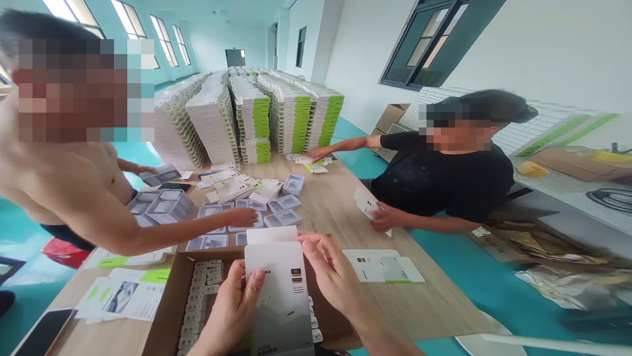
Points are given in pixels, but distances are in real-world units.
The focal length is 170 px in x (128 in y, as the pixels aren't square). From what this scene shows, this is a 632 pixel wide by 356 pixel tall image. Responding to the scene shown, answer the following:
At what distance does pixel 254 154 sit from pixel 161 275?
2.692 feet

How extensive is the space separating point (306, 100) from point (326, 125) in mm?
232

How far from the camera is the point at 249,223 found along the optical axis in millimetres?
542

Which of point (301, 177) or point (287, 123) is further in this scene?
point (287, 123)

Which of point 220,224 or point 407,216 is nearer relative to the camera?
point 220,224

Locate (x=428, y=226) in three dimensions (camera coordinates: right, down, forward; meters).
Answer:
(0.388, 0.232, 0.773)

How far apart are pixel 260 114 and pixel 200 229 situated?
81.1 cm

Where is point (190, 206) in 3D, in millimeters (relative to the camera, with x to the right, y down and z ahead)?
(-556, 172, 654)

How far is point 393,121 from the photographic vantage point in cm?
232.5

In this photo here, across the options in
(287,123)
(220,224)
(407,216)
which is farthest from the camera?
(287,123)

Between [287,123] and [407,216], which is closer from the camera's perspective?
[407,216]

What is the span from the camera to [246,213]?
1.674 feet

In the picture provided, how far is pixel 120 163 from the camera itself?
529mm

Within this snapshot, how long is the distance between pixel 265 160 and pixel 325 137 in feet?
1.424

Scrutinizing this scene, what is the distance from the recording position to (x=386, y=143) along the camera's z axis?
45.92 inches

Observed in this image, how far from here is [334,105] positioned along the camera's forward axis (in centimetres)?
100.6

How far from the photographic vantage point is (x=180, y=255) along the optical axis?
38.1 cm

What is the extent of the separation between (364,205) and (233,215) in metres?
0.472

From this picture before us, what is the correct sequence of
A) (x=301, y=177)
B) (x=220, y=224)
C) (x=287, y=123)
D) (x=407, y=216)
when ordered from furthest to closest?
(x=287, y=123) > (x=301, y=177) > (x=407, y=216) > (x=220, y=224)

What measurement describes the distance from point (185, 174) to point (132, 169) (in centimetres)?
25.7

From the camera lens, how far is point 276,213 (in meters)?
0.727

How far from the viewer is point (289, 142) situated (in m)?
1.119

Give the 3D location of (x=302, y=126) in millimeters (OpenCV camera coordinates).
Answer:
(-84, -408, 1035)
